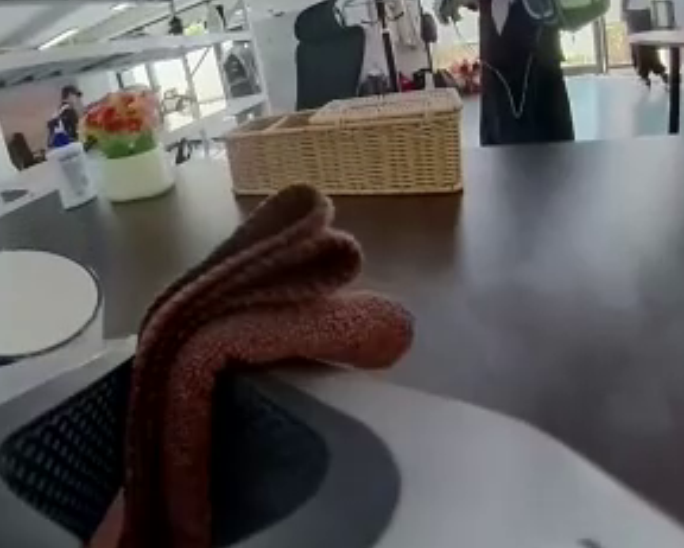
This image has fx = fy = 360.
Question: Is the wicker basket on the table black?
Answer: No, it's a light tan colour.

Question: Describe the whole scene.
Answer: A dark tabletop holds a wicker basket and a white pot of red and orange flowers, with a reddish-brown, fabric-like item bent over in the foreground. Behind the table is a bright indoor space with white shelving, a dark high-backed chair and some people in the background.

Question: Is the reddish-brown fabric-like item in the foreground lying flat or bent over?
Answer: It is bent over, with its rounded ends hanging to the right.

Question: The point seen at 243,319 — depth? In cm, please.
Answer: About 8.7 cm

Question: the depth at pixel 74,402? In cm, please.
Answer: About 6.6 cm

